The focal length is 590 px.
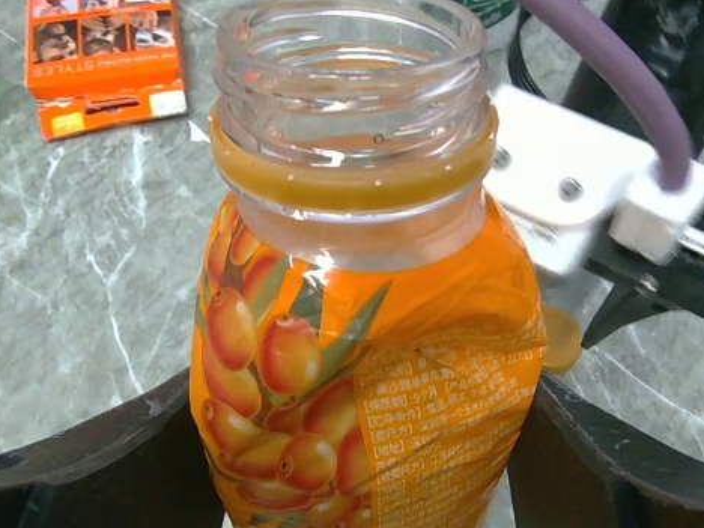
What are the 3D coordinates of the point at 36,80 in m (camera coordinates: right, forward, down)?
(-0.209, 0.412, -0.122)

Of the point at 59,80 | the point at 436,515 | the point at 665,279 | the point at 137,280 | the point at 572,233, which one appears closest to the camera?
the point at 436,515

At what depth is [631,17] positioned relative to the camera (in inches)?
7.67

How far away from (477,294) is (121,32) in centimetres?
42.6

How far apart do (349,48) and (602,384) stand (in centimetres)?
30.4

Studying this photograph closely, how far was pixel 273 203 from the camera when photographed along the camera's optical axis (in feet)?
0.250

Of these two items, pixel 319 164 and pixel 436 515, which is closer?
pixel 319 164

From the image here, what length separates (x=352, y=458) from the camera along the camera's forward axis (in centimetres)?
9.3

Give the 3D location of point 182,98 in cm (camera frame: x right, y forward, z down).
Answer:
(-11.7, 42.4, -11.5)

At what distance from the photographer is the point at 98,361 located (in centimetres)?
34.2

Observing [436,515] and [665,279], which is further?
[665,279]

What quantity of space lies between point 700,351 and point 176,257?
0.328 metres

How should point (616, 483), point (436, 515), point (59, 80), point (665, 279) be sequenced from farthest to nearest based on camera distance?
point (59, 80)
point (665, 279)
point (436, 515)
point (616, 483)

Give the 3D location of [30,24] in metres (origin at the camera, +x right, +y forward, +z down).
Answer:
(-0.225, 0.438, -0.168)

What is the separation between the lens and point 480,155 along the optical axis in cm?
7.8

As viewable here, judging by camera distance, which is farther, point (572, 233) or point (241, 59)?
point (572, 233)

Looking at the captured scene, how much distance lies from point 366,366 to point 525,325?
30 millimetres

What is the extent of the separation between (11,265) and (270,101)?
359 mm

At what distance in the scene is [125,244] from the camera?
0.379 metres

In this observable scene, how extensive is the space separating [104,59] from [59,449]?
0.397 meters

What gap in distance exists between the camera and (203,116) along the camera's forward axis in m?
0.431

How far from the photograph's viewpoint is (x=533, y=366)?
0.333 ft

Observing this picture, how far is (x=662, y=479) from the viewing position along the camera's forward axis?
0.067 m
